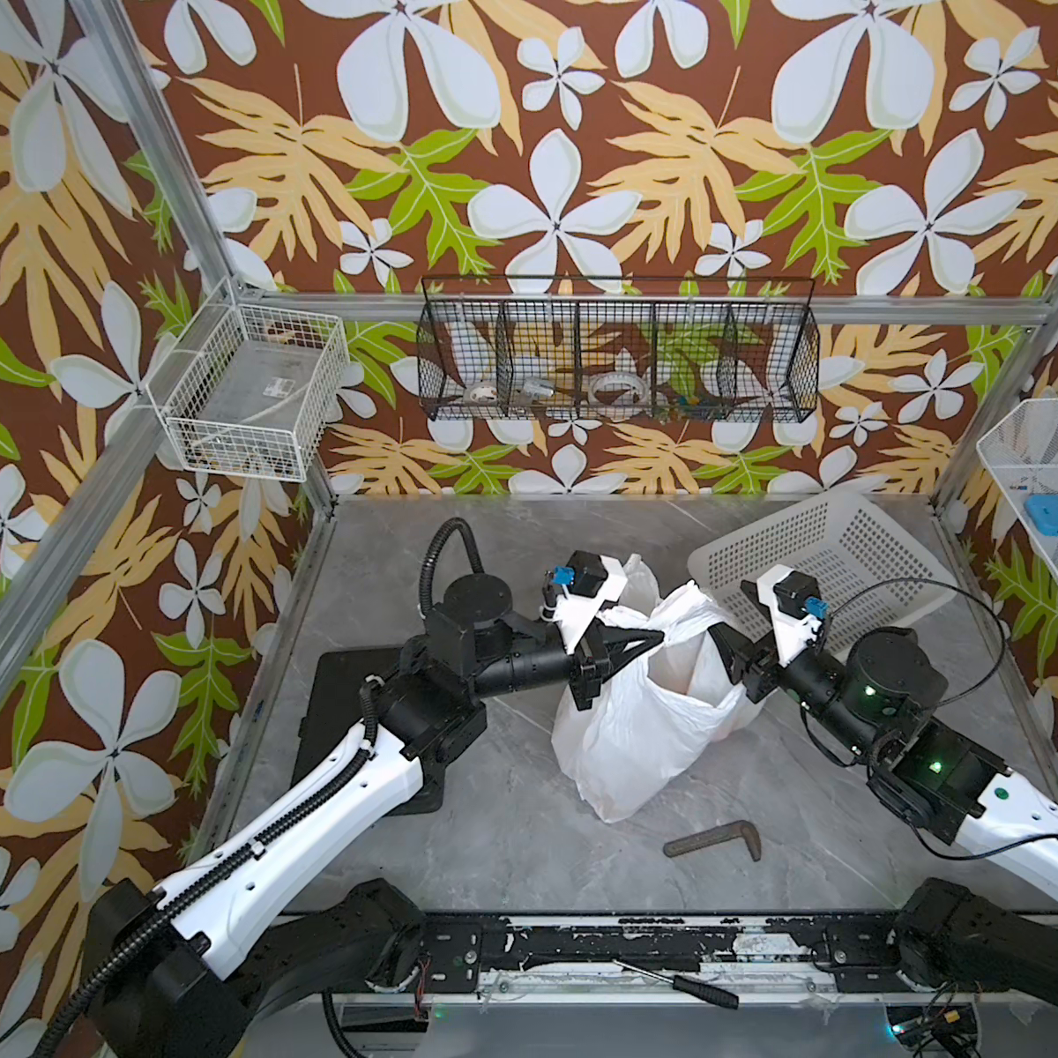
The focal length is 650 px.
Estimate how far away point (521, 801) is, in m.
0.877
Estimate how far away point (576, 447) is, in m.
1.182
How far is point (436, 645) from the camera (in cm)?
53.4
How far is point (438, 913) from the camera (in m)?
0.798
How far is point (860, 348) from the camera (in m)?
1.021
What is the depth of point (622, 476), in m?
1.241
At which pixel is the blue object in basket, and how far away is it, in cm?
(1054, 515), 84.1 cm
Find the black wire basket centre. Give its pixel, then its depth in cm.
(534, 346), 100.8 cm
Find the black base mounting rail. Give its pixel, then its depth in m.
(869, 940), 0.769 m
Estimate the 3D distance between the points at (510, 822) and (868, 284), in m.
0.908
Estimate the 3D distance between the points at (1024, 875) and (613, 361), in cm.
81.8
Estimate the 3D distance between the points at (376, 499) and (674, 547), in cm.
58.5
